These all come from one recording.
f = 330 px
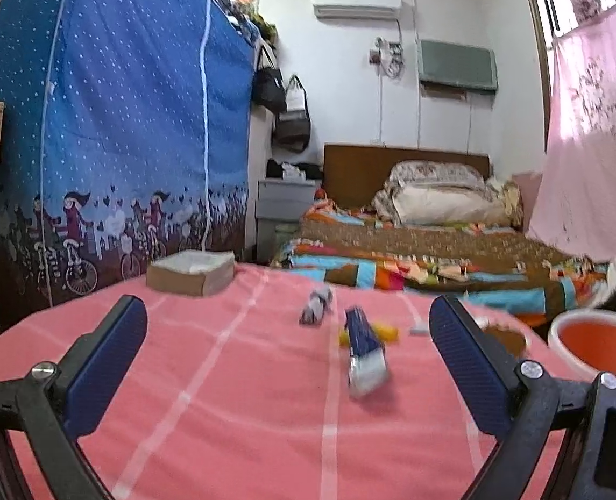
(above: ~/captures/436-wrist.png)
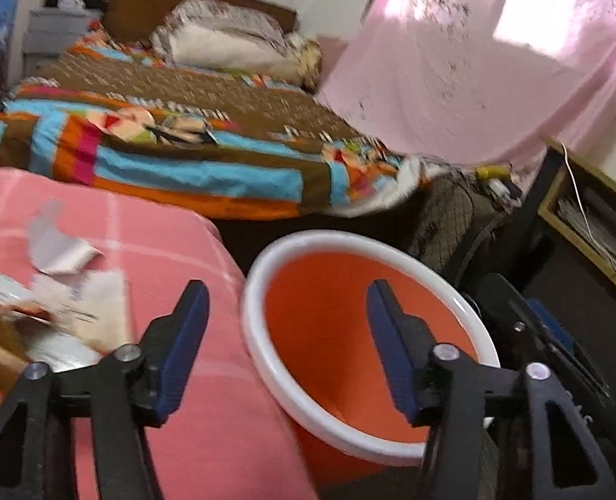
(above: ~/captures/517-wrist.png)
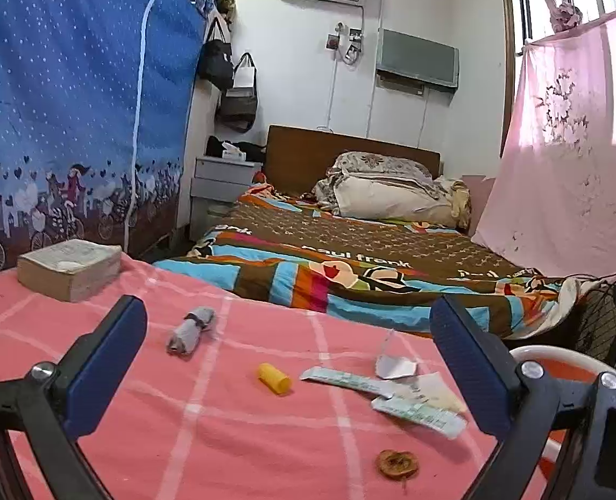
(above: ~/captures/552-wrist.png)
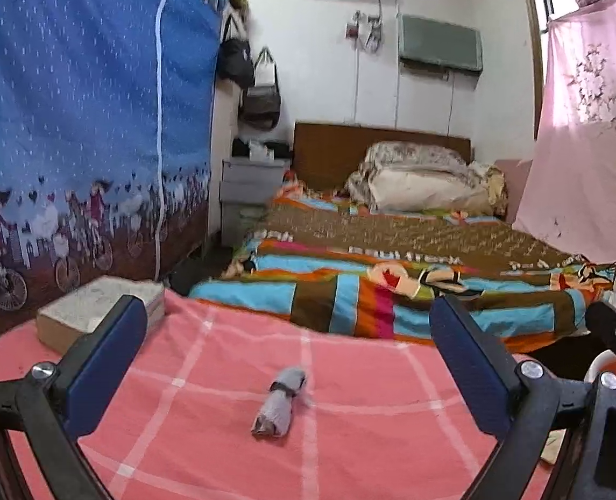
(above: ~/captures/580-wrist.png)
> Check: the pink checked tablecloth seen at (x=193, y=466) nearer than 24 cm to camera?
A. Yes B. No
A
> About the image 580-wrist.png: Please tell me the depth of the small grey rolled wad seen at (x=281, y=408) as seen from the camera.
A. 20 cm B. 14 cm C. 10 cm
A
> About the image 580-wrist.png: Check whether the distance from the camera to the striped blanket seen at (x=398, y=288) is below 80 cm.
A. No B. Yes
B
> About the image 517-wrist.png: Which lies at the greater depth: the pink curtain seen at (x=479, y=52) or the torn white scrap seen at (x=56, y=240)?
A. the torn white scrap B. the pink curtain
B
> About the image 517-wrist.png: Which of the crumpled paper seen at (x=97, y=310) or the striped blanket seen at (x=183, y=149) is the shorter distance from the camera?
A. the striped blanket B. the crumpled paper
B
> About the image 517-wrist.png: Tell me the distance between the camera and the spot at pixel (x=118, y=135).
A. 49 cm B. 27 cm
A
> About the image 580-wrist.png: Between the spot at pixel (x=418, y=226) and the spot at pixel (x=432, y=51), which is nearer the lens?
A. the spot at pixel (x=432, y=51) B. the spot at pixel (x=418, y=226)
B
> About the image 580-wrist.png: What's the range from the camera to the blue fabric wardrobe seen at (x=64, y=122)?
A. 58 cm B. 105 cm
A
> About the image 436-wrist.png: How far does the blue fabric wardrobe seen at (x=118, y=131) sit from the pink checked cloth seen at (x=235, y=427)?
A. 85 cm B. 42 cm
A
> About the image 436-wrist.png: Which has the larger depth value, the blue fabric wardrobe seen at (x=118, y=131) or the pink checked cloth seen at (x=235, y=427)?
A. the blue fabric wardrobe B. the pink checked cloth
A
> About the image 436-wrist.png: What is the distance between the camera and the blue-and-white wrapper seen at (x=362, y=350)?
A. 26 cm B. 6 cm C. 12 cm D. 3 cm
A
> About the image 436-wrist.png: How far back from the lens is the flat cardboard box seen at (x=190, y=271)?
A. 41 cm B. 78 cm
A
